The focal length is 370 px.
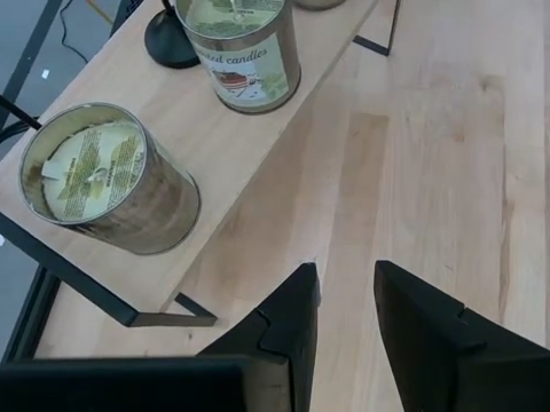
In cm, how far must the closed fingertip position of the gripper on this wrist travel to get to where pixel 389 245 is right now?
31.8

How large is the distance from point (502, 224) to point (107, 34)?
1741 mm

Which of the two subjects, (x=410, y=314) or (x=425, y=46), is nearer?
(x=410, y=314)

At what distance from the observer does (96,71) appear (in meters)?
0.355

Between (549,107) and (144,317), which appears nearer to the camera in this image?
(144,317)

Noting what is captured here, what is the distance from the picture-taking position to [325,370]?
376 millimetres

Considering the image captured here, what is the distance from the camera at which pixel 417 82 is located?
1.560 feet

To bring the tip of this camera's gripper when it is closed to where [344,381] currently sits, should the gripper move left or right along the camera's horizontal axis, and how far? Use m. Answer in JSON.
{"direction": "right", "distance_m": 0.051}

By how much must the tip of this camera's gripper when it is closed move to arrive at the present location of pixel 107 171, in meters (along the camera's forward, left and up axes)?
(0.129, 0.122, 0.042)

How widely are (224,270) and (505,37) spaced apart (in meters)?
0.486

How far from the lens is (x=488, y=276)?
0.379 meters

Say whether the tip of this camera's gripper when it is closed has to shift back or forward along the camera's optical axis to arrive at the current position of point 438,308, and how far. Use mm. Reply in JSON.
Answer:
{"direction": "back", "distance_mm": 37}

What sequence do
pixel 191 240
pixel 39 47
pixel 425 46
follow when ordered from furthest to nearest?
pixel 39 47 → pixel 425 46 → pixel 191 240

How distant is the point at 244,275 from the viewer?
0.420 m

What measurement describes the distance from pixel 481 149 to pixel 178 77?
35.5cm

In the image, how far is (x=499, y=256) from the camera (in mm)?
383

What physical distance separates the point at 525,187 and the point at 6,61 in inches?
78.68

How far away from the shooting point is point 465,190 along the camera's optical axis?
0.417 m

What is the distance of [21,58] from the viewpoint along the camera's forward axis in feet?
5.451

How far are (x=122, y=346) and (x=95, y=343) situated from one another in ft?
0.100

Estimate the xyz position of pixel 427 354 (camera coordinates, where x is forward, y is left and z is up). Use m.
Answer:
(0.066, -0.028, -0.028)

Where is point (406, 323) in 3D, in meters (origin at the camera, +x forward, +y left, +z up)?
(0.077, -0.028, -0.025)

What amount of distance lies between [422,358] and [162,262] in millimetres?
243

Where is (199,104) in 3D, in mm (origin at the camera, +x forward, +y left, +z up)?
(330, 64, 88)

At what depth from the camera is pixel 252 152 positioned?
12.15 inches

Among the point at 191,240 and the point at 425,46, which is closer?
the point at 191,240

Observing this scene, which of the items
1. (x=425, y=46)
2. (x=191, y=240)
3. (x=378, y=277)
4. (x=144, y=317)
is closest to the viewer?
(x=378, y=277)
